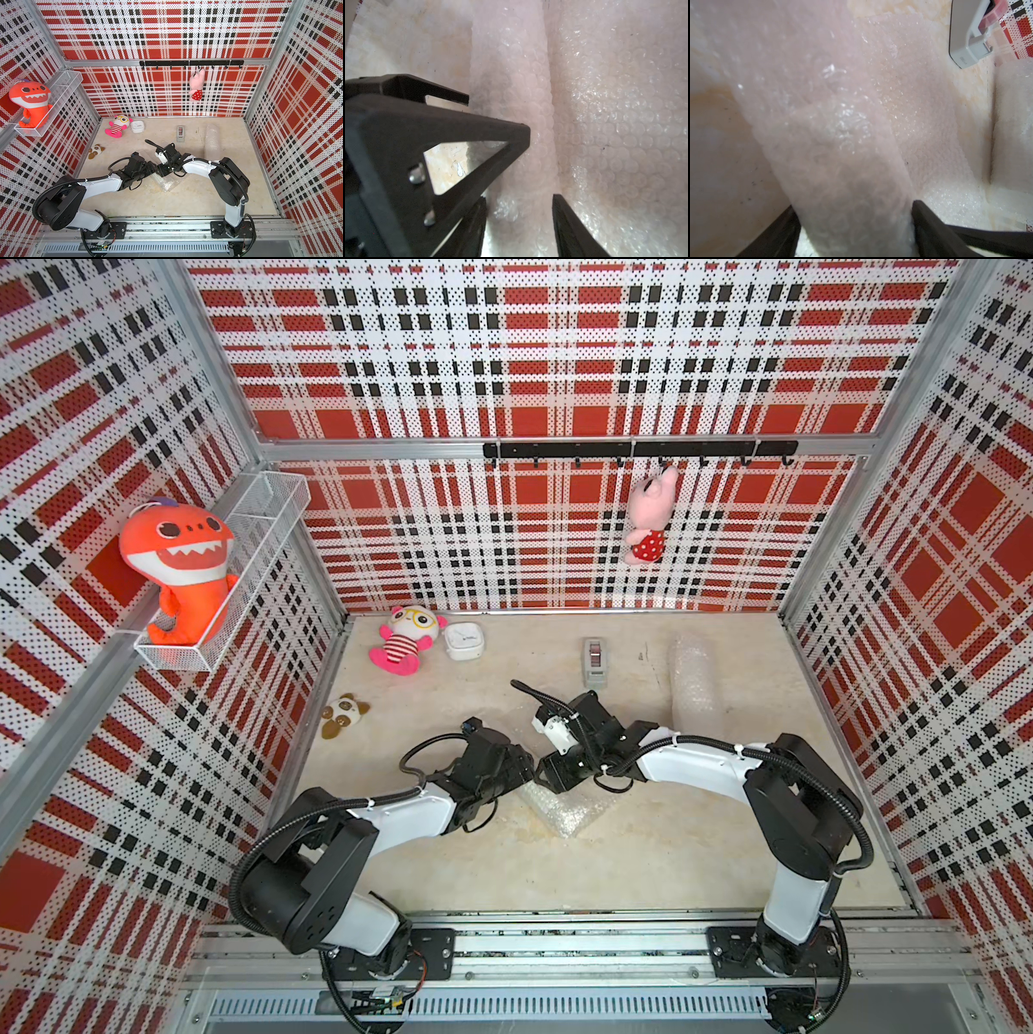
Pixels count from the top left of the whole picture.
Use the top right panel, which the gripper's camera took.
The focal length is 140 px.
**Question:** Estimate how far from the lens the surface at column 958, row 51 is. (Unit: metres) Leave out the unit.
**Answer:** 0.231

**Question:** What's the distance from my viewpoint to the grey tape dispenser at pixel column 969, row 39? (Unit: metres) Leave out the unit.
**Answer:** 0.222

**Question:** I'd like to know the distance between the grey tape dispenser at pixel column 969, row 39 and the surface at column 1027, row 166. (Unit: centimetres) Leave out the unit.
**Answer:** 23.0

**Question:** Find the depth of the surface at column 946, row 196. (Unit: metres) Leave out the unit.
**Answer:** 0.215

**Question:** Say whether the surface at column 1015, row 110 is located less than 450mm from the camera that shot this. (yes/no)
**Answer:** Yes

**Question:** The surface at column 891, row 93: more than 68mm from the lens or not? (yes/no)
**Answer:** Yes

